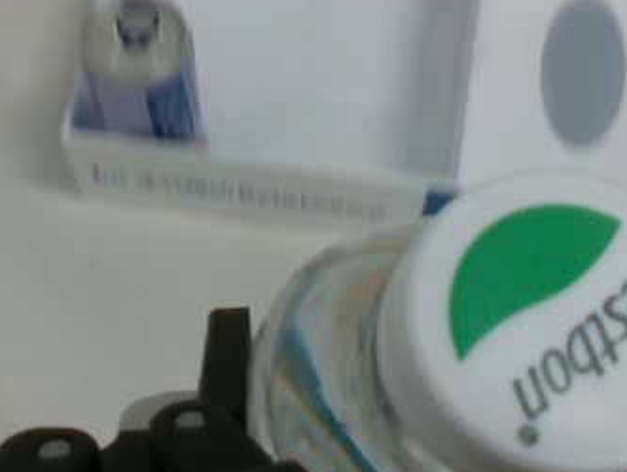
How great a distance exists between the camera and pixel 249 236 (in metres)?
0.606

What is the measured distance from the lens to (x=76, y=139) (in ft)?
1.773

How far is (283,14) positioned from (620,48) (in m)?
0.186

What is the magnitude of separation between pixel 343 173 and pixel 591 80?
13.0 centimetres

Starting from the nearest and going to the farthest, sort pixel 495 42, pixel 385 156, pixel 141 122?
pixel 141 122, pixel 495 42, pixel 385 156

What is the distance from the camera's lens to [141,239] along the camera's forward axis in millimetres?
603

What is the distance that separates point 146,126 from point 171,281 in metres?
0.103

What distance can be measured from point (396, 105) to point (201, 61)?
0.366 feet

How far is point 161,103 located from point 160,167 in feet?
0.182

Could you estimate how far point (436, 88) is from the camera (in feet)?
2.083

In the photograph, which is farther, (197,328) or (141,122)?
(197,328)

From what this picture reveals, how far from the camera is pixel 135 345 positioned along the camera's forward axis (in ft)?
1.911

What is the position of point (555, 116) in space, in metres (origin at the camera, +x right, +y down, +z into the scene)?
(0.114, -0.057, 0.557)

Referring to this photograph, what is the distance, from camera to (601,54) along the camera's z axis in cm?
57.1

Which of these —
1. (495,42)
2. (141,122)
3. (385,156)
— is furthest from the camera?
(385,156)

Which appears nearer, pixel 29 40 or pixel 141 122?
pixel 141 122

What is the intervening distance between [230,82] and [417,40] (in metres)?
0.107

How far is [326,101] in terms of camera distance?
631mm

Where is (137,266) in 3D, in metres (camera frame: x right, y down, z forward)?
(-0.093, 0.016, 0.598)

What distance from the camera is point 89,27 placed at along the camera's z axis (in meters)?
0.497

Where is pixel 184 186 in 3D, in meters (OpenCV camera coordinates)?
(-0.065, -0.025, 0.576)

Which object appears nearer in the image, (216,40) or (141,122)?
(141,122)

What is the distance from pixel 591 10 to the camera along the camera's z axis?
0.578 metres
